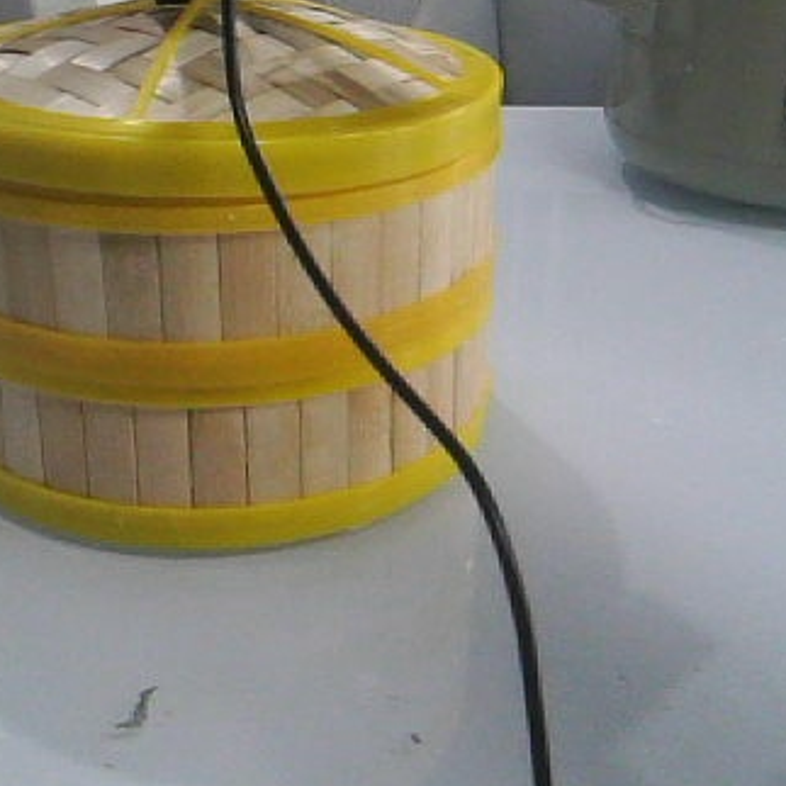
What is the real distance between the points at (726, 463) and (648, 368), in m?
0.081
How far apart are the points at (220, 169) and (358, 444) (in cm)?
10.8
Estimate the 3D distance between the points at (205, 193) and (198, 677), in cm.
14.2
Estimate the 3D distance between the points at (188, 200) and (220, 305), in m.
0.035
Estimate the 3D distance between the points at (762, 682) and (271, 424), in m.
0.165
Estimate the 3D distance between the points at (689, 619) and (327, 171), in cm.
17.8
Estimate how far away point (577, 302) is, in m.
0.604
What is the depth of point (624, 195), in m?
0.755
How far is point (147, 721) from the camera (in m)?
0.331
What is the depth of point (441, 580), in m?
0.390
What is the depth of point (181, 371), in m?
0.373
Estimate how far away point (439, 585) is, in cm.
38.9
